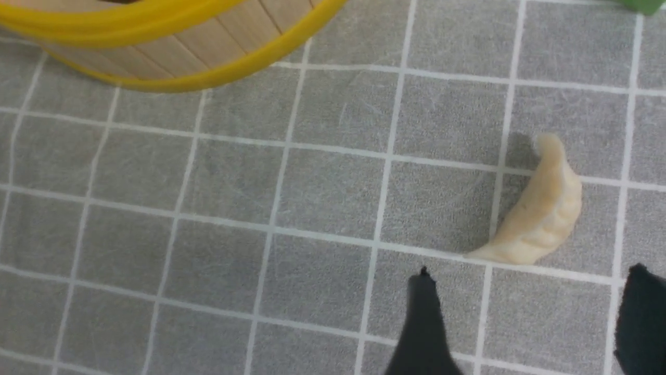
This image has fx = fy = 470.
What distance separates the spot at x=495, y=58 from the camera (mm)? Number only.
214
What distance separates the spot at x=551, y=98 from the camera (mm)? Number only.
206
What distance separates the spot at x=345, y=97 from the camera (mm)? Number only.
224
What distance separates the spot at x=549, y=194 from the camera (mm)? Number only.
181
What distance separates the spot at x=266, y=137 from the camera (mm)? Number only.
230
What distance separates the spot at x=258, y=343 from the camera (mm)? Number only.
214
